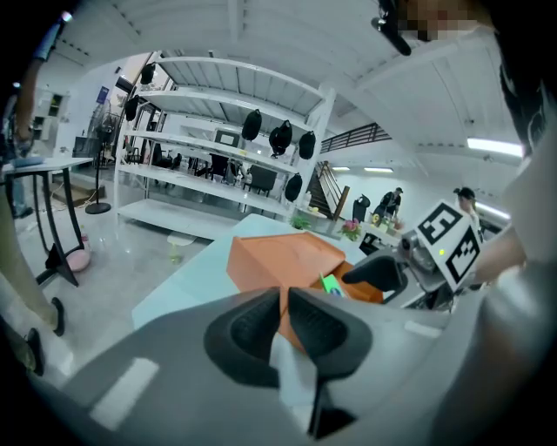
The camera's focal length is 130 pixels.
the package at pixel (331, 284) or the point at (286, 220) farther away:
The point at (286, 220)
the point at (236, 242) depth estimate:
8.3 inches
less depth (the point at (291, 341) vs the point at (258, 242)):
The point at (291, 341)
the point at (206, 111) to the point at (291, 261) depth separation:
34.5 inches
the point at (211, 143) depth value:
36.9 inches
